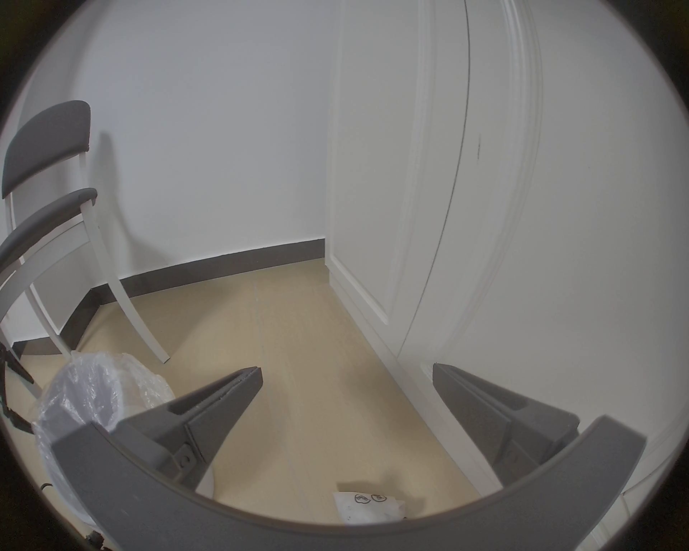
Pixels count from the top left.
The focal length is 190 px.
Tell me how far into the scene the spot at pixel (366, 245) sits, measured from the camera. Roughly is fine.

Around 14 inches

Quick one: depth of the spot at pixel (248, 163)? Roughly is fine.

Around 21 inches

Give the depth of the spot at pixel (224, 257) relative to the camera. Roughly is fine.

Around 26 inches

